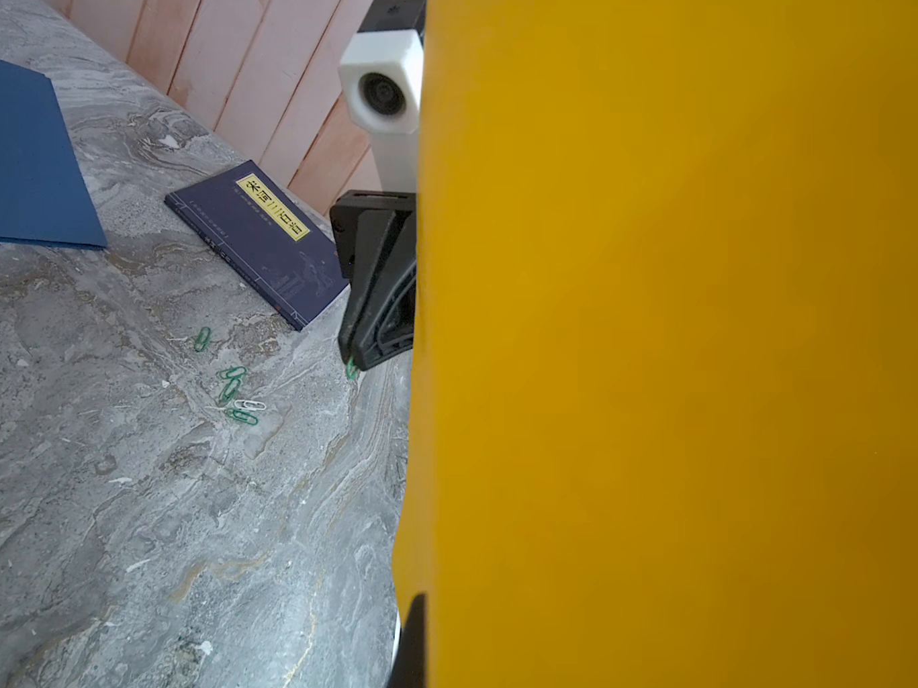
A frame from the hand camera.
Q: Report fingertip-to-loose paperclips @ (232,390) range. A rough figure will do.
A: It measures 35cm.
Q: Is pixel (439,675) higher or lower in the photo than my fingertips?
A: Pixel (439,675) is lower in the photo.
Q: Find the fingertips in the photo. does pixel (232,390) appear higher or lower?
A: In the photo, pixel (232,390) appears higher than the fingertips.
